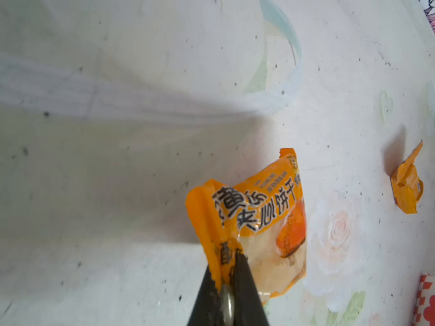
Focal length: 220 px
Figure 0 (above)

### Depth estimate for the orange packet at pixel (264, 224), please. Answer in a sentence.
It's roughly 0.102m from the lens.

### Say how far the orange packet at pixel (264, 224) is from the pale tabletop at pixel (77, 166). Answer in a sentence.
It comes to 0.089m.

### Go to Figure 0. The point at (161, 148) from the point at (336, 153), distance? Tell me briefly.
Estimated: 0.169m.

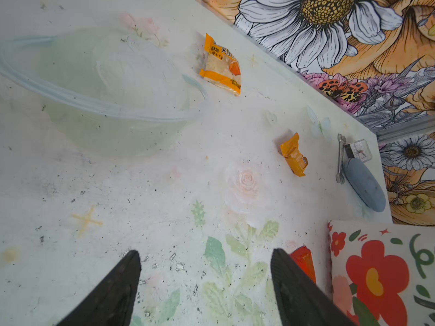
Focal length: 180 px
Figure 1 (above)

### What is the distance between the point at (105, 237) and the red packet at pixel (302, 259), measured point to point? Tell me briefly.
0.334m or so.

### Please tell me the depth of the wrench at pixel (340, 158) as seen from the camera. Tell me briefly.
Depth: 0.522m.

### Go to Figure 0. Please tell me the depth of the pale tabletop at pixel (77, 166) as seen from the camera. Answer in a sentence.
The depth is 0.104m.

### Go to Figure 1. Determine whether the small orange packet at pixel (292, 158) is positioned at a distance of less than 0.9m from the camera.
Yes.

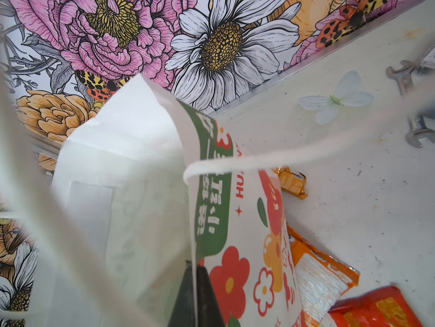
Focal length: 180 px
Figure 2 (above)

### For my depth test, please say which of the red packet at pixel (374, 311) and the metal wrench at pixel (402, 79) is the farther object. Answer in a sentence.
The metal wrench, it's more distant.

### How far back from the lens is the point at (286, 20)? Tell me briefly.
Estimated at 0.410m.

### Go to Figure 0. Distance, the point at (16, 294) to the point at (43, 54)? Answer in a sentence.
My estimate is 0.094m.

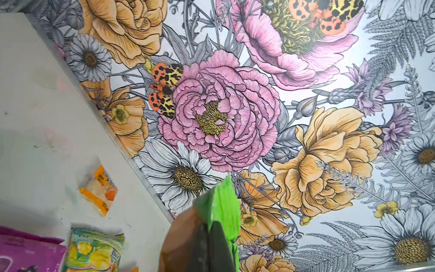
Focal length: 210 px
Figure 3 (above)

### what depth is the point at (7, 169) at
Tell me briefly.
About 0.394m from the camera.

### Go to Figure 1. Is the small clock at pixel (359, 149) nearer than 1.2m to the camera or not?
Yes.

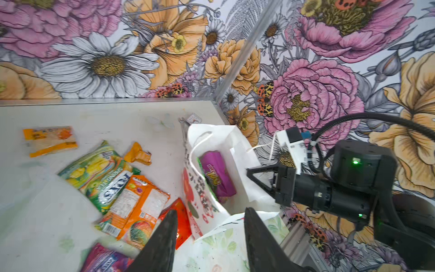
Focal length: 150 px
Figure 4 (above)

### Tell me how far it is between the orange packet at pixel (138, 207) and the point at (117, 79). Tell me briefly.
0.437m or so.

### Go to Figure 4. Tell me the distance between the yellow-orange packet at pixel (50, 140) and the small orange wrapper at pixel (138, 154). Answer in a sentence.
It comes to 0.221m.

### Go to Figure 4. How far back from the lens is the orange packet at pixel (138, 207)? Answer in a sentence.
The orange packet at pixel (138, 207) sits about 0.415m away.

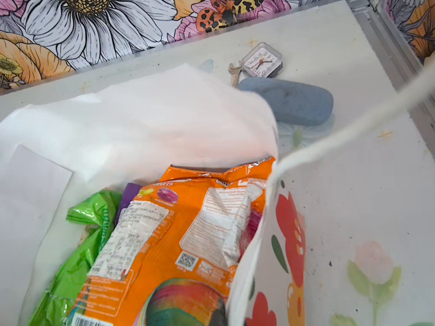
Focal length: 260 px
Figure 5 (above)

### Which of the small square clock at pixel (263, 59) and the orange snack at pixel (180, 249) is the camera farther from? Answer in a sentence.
I think the small square clock.

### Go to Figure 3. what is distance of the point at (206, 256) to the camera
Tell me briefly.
Roughly 0.077m.

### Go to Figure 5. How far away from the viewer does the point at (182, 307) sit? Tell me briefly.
Estimated at 0.145m.

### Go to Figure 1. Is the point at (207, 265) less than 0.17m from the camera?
No.

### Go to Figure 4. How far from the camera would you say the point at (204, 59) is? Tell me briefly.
0.703m or so.

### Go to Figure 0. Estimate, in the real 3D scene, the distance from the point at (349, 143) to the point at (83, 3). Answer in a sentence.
The distance is about 0.233m.

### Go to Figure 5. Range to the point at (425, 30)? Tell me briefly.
0.457m.

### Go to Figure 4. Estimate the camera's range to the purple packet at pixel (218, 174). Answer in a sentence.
The depth is 0.433m.

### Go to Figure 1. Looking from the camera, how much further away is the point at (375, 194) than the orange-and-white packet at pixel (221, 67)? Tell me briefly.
Roughly 0.174m.

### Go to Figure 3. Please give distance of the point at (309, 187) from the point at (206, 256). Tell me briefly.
About 0.683m apart.

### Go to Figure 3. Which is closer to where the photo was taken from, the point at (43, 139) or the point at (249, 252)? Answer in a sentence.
The point at (43, 139) sits closer.

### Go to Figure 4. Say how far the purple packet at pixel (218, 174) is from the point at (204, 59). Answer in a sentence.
It comes to 0.504m.

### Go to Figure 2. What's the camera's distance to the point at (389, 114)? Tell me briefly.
About 0.333m from the camera.

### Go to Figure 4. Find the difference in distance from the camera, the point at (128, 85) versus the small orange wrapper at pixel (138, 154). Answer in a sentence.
The gap is 0.109m.

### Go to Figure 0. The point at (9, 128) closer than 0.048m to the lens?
No.

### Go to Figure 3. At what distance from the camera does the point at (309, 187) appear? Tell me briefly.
Depth: 0.688m.

